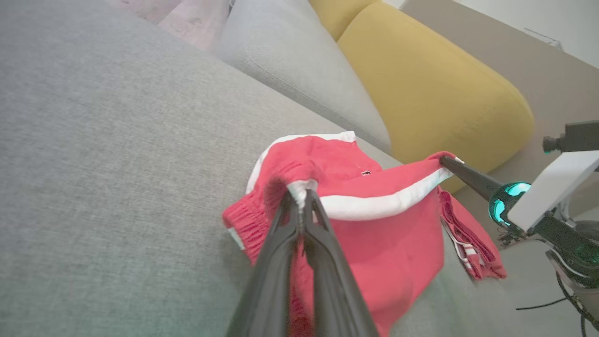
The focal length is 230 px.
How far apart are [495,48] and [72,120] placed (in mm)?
1352

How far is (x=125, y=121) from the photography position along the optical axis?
158 millimetres

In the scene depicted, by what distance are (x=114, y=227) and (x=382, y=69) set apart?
1.107m

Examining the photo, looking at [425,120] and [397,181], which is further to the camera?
[425,120]

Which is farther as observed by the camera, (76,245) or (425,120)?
(425,120)

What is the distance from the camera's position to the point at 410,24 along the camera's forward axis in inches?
39.04

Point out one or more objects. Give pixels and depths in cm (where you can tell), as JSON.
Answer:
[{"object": "yellow cushion", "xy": [431, 79], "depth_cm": 76.6}, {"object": "garment", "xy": [398, 243]}]

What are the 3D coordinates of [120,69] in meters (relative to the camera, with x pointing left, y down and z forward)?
(0.149, -0.091, 0.185)

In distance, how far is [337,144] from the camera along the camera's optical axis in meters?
0.308

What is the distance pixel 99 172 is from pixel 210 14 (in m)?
1.655

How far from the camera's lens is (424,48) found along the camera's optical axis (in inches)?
33.37

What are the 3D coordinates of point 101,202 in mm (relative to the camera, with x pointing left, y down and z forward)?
(108, 13, 122)

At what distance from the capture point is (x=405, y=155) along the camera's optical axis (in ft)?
2.492

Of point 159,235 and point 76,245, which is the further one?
point 159,235

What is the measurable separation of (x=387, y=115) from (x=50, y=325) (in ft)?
3.114

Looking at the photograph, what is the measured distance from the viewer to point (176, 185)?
15.2cm

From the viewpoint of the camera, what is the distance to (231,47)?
527 mm

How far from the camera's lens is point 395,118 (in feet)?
2.746
